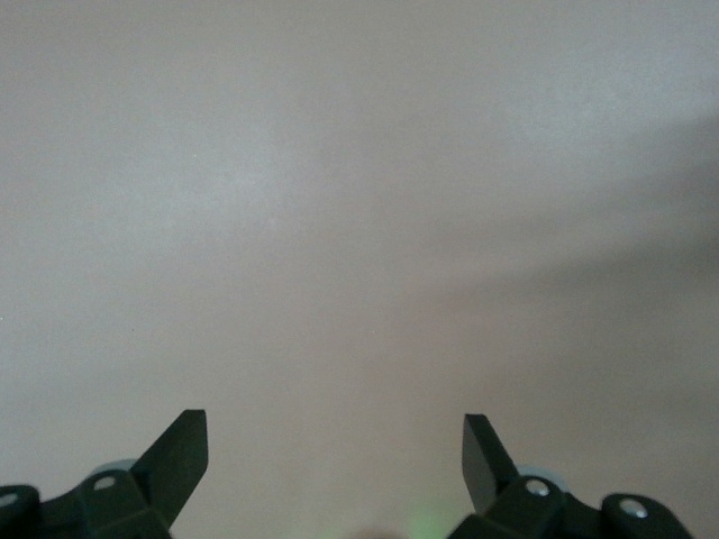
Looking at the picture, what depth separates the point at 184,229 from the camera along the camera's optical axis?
61.4cm

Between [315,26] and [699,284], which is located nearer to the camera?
[315,26]

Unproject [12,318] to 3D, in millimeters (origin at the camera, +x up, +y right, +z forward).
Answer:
(-65, -521, 642)

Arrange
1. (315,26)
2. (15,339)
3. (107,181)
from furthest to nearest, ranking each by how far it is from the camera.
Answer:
(15,339)
(107,181)
(315,26)

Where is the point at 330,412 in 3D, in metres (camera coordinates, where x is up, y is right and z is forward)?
(-0.208, -0.048, 0.653)

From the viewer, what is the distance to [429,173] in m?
0.593

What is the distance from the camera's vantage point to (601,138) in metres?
0.579

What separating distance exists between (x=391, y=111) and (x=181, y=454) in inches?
21.06

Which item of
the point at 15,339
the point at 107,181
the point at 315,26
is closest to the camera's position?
the point at 315,26

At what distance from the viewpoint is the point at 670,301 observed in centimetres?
61.1

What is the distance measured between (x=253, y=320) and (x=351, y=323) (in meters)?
0.142

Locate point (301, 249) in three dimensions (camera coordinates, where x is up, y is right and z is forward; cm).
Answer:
(3.5, -8.6, 61.4)

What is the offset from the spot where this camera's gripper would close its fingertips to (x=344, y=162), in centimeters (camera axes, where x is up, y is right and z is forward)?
(21.5, -1.5, 42.9)

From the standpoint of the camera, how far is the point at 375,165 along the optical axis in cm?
59.3

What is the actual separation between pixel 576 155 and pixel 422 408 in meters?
0.416

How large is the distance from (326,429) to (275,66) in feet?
1.709

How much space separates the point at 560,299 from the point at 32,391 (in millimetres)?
800

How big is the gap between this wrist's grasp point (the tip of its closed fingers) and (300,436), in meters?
0.536

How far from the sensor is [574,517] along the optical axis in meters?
0.101

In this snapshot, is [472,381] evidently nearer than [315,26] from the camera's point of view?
No

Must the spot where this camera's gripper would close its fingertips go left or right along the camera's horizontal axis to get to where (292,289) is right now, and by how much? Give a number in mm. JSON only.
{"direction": "left", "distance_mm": 90}

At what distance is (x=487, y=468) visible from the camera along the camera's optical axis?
0.393 ft

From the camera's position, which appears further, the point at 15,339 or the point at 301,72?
the point at 15,339

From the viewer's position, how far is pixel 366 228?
1.992 ft

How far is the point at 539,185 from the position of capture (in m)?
0.591

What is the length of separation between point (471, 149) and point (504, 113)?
0.208 feet

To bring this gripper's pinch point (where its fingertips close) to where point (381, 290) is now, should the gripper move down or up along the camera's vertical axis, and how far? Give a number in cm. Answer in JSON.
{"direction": "up", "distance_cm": 4.0}
